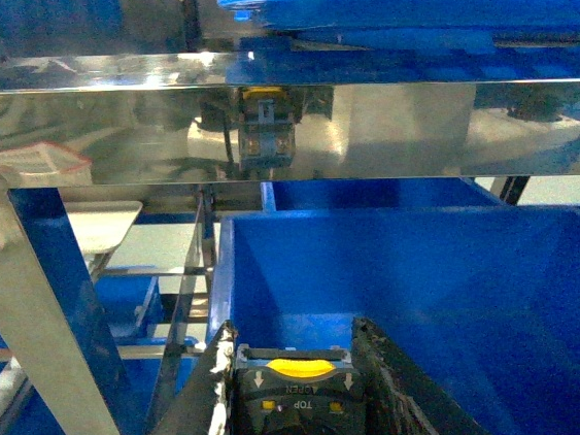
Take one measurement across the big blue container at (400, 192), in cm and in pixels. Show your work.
Actual span ≈ 35.8 cm
Endpoints: (262, 196), (486, 191)
Span in the image = √((486 − 262)² + (196 − 191)²) = 224 px
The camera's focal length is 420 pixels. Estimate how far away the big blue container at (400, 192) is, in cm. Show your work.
Distance from the camera = focal length × actual span / span in the image = 420 × 35.8 / 224 = 67.1 cm
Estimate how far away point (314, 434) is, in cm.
8.1
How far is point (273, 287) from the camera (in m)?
0.593
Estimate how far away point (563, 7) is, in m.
0.140
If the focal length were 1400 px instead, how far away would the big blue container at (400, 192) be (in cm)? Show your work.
Distance from the camera = focal length × actual span / span in the image = 1400 × 35.8 / 224 = 223.7 cm
